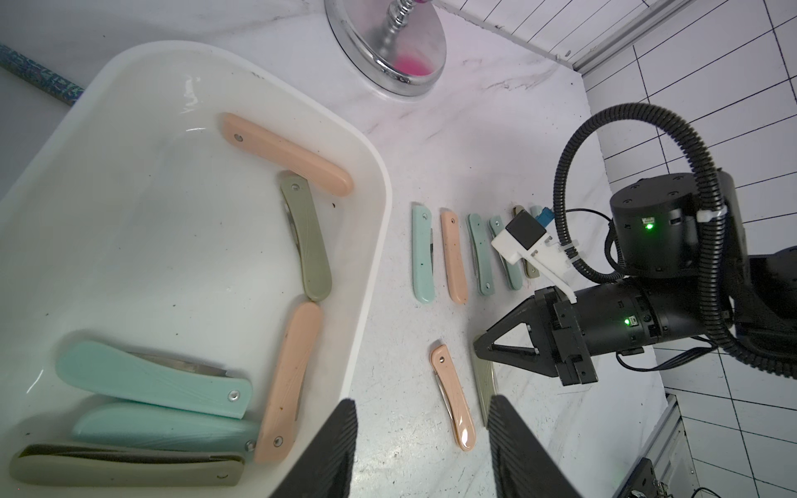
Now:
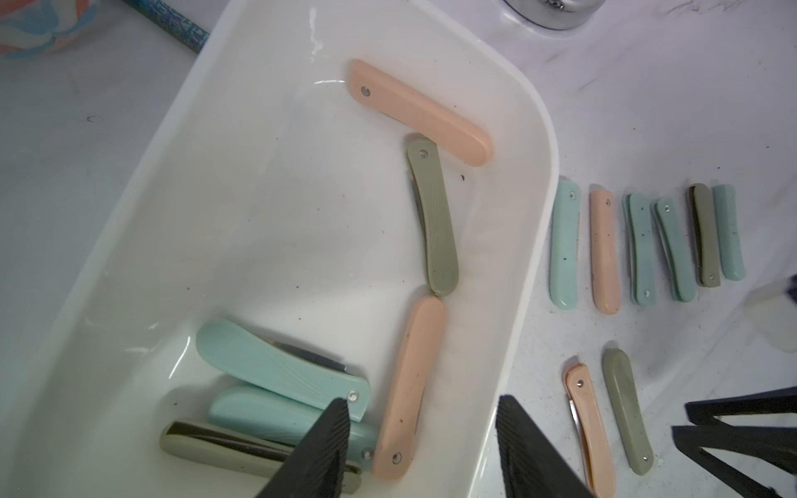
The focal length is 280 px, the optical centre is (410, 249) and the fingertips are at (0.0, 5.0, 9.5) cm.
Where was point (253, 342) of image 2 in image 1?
[126, 359]
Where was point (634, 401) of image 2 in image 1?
[487, 368]
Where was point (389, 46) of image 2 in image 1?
[254, 106]
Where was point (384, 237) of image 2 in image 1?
[262, 256]
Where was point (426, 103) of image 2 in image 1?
[293, 148]
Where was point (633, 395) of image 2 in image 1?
[486, 364]
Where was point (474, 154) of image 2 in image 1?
[338, 188]
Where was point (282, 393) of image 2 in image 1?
[159, 403]
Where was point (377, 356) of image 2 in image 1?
[259, 359]
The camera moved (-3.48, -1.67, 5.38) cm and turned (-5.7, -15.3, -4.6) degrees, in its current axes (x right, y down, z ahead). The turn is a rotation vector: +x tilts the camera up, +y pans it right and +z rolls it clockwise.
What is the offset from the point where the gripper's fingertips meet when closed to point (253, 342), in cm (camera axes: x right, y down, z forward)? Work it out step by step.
Same point in image 1: (126, 359)
Lens distortion: small
Without the rotation = (126, 359) rotated by (5.7, 15.3, 4.6) degrees = (248, 295)
Disparity in y = 295 - 342 = -47 px
Pixels from centre = 295 - 249 = 46 px
Depth = (focal length * move down - pixels from centre * move ahead) / disparity = (280 * (-1.67) - 46 * 5.38) / (-47) = (-467.6 - 247.48) / (-47) = -715.08 / (-47) = 15.2 cm
Right of the camera ≈ -8.5 cm
Down from the camera ≈ 4.7 cm
Offset = (right, down, depth) - fingertips = (-8.5, 4.7, 15.2) - (0.0, 5.0, 9.5) = (-8.5, -0.3, 5.7) cm
Between the fingers? no
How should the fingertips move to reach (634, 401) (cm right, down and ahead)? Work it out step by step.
Same point in image 1: (487, 368)
Lens distortion: small
Without the rotation = (487, 368) rotated by (5.7, 15.3, 4.6) degrees = (561, 357)
Disparity in x = 561 - 634 = -73 px
Pixels from centre = 561 - 410 = 151 px
Depth = (focal length * move right - pixels from centre * move ahead) / disparity = (280 * (-3.48) - 151 * 5.38) / (-73) = (-974.4 - 812.38) / (-73) = -1786.78 / (-73) = 24.5 cm
Right of the camera ≈ 19.6 cm
Down from the camera ≈ 12.5 cm
Offset = (right, down, depth) - fingertips = (19.6, 12.5, 24.5) - (0.0, 5.0, 9.5) = (19.6, 7.5, 15.0) cm
Between the fingers? no
